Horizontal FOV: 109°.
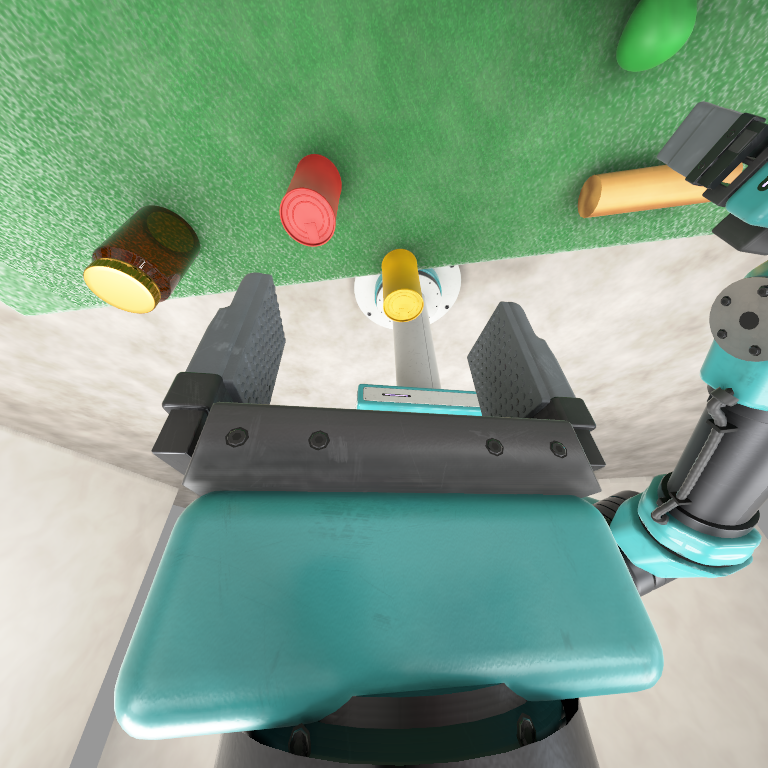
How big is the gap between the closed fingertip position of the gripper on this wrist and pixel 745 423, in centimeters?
26.5

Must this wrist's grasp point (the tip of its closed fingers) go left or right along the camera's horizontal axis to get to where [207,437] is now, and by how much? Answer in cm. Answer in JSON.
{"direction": "left", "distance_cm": 3.9}

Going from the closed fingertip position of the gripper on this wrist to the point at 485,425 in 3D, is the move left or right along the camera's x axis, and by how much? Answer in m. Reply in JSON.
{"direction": "right", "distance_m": 0.026}

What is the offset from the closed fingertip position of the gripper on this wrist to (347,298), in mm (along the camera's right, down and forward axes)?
(-198, -433, 1349)

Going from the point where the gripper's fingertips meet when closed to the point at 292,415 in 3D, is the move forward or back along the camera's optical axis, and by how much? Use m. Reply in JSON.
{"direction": "back", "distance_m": 0.063}

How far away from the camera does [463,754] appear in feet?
0.117

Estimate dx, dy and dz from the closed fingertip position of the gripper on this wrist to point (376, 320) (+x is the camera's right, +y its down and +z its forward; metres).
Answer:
(-0.043, -0.331, 1.421)

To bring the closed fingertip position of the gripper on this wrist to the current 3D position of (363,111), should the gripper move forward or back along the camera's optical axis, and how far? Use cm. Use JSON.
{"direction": "forward", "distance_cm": 22.0}

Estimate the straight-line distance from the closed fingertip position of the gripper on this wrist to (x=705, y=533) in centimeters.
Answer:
36.0

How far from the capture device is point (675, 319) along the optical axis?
1660 millimetres

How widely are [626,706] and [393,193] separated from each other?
18.248 ft

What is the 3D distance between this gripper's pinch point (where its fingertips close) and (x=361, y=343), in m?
1.659

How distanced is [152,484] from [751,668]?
7882 millimetres

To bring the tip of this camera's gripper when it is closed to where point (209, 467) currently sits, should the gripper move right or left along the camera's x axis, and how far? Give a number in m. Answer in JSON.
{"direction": "left", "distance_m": 0.037}

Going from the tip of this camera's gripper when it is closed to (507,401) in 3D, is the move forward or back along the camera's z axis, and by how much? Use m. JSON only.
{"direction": "back", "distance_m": 0.019}

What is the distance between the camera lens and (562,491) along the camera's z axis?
2.55 inches

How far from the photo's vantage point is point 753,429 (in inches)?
7.43

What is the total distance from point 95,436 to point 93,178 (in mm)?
3548

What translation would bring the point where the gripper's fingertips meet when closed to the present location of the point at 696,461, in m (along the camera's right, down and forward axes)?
(0.256, 0.093, 0.096)

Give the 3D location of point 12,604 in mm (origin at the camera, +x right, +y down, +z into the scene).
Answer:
(-3401, 2019, 2501)
